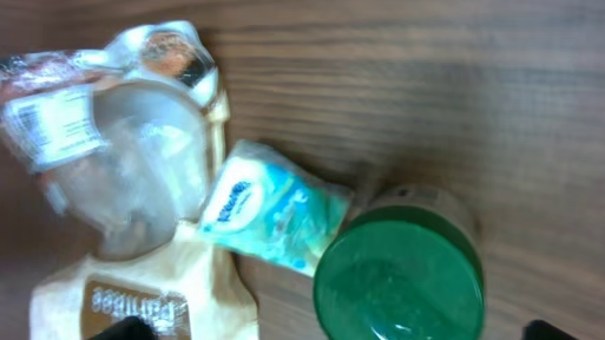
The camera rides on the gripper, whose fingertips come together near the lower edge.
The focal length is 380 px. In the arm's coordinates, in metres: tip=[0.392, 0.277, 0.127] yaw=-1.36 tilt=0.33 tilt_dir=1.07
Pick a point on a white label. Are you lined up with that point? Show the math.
White label: at (51, 129)
Spot straight below the gripper: (380, 263)
Offset right in the picture ≈ -0.200 m
Offset up in the picture ≈ 0.046 m
Picture right, in the arm's axes = (cos(yaw), sin(yaw)) = (cos(-1.36), sin(-1.36)) = (0.209, -0.978)
Picture up, in the arm's axes = (-sin(yaw), cos(yaw)) = (0.978, 0.209)
Move = offset right × picture right + offset up × picture up = -0.200 × (0.209, -0.978) + 0.046 × (0.978, 0.209) = (0.003, 0.205) m
Target = tip + move = (0.392, 0.277) + (0.003, 0.205) = (0.395, 0.482) m
Length of the move = √(0.003² + 0.205²) = 0.205 m
Lined up (within 0.02 m)? 0.205 ≥ 0.02, so no
